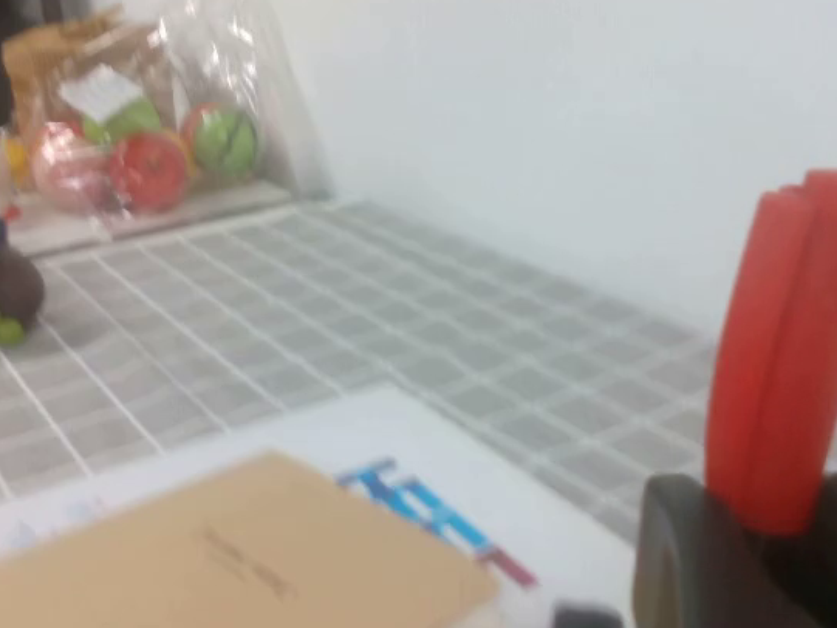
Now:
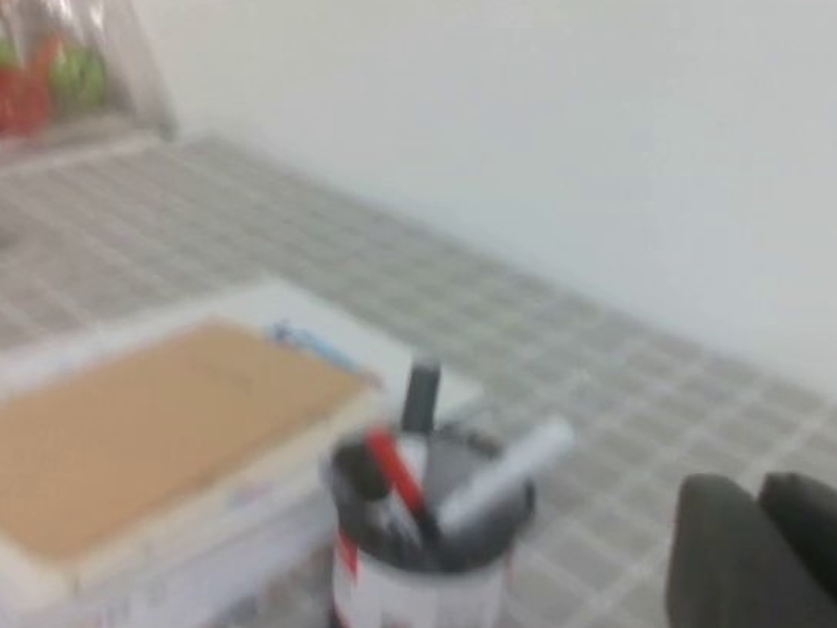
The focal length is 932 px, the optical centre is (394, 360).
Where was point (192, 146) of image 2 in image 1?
[345, 211]
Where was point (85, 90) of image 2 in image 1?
[232, 156]
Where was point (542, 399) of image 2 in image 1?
hidden
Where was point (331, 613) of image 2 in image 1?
out of view
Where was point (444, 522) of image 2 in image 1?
out of view
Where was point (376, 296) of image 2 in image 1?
[547, 404]
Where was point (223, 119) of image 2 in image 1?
[384, 179]
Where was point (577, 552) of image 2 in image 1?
out of view
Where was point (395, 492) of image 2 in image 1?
out of view
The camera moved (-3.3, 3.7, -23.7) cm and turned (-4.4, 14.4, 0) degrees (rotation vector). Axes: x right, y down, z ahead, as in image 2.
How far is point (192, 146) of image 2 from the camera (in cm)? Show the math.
Match in image 1: (345, 211)
Lens distortion: small
Without the rotation = (345, 211) rotated by (4.4, -14.4, 0) degrees = (99, 127)
Disparity in x = 99 − 192 = -93 px
Pixels from centre = 99 − 394 = -295 px
Depth = (focal length × move right − pixels from centre × move ahead) ÷ disparity = (932 × (-3.3) − (-295) × (-23.7)) ÷ (-93) = (-3075.6 − 6991.5) ÷ (-93) = -10067.1 ÷ (-93) = 108.2 cm
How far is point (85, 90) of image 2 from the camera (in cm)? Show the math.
Match in image 1: (232, 156)
Lens distortion: small
Without the rotation = (232, 156) rotated by (4.4, -14.4, 0) degrees = (-33, 59)
Disparity in x = -33 − 85 = -118 px
Pixels from centre = -33 − 394 = -427 px
Depth = (focal length × move right − pixels from centre × move ahead) ÷ disparity = (932 × (-3.3) − (-427) × (-23.7)) ÷ (-118) = (-3075.6 − 10119.9) ÷ (-118) = -13195.5 ÷ (-118) = 111.8 cm
